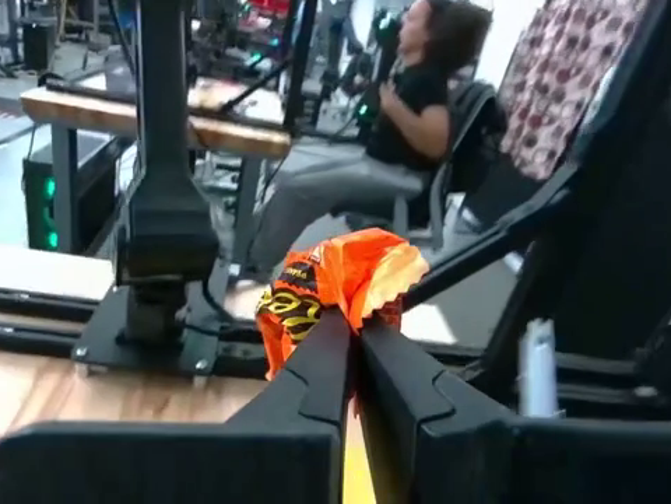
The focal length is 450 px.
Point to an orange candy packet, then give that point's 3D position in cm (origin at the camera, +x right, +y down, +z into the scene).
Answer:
(333, 289), at (-0.1, 0.9, 10.7)

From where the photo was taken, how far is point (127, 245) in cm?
35.7

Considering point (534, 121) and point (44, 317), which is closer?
point (44, 317)

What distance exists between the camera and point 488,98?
1.93m

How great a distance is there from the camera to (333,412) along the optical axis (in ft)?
0.20

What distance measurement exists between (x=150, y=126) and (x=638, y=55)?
386 millimetres

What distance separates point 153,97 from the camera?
0.36m

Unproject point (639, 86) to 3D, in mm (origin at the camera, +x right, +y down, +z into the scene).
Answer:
(234, -128, 360)

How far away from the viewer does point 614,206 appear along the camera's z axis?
406mm

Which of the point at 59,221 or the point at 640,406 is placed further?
the point at 59,221

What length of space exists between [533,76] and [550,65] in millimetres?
147

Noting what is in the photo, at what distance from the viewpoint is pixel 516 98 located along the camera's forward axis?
3.45m

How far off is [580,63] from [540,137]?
50.1 cm

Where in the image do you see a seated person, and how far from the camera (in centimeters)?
(414, 98), 180.3 centimeters

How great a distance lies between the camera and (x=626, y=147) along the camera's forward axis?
379mm

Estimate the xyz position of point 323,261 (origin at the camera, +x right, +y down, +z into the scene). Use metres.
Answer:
(-0.003, 0.002, 0.112)

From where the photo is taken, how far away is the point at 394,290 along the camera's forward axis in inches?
4.17

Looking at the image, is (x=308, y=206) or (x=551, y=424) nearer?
(x=551, y=424)

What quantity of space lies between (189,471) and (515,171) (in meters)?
3.63
